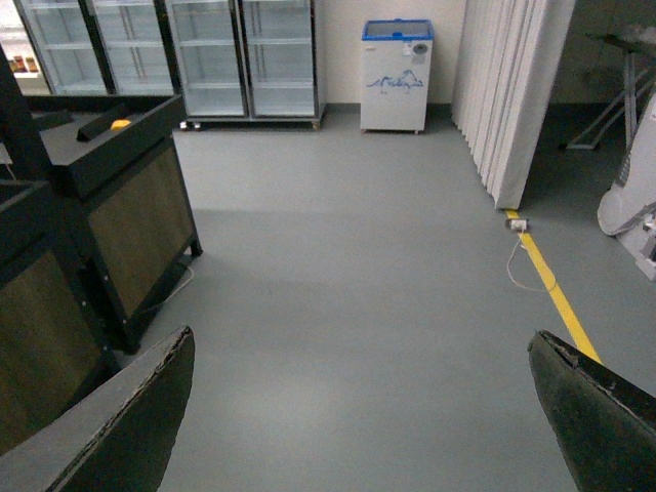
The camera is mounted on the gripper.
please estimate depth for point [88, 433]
2.6 in
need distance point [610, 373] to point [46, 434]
4.1 in
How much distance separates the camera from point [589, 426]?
3.1 in
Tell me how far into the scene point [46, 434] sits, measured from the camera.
2.6 in
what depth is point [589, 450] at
3.1 in
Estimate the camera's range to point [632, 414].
2.8 in
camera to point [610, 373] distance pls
3.2 in
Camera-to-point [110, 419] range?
2.7 in
